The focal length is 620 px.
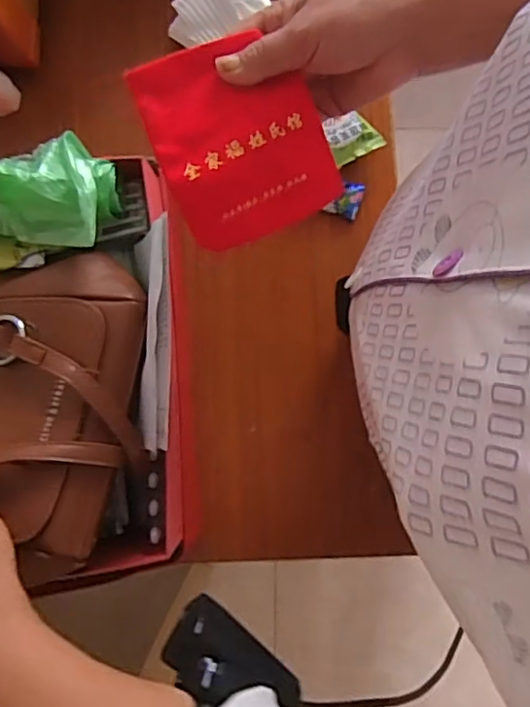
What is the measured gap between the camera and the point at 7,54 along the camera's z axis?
0.513 metres

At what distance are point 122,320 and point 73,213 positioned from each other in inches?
3.17

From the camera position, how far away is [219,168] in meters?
0.355

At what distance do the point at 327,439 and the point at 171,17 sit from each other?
0.399m

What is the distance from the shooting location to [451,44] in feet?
1.106

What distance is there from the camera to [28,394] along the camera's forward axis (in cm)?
40.7

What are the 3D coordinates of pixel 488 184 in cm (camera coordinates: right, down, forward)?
(9.4, -7.3, 24.9)

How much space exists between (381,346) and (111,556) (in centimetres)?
23.6

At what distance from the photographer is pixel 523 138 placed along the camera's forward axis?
0.754 ft

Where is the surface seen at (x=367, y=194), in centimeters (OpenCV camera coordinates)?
(9.1, -14.6, 53.0)

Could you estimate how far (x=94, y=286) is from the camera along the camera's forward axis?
1.376 feet

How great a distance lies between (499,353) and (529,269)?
31mm

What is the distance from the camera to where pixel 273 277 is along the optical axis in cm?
53.5

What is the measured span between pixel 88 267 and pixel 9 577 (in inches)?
7.77

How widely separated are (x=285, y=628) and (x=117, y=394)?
934mm

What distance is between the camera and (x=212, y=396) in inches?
21.03

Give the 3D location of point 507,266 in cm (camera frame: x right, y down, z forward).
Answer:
(9.1, -3.5, 22.7)

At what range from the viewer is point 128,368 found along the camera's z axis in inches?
16.18
